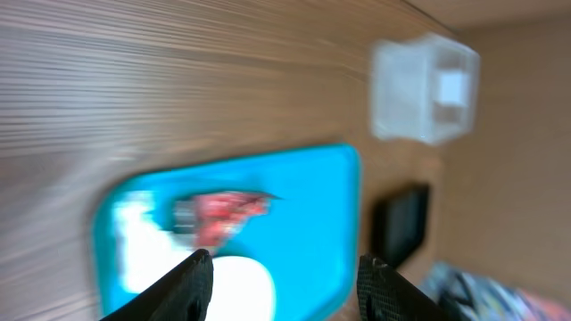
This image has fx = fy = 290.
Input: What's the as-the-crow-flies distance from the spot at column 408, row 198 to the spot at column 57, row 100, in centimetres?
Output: approx 71 centimetres
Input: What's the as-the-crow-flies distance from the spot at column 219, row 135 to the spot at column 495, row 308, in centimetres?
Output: approx 116 centimetres
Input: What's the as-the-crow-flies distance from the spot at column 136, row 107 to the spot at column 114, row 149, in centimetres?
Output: approx 4 centimetres
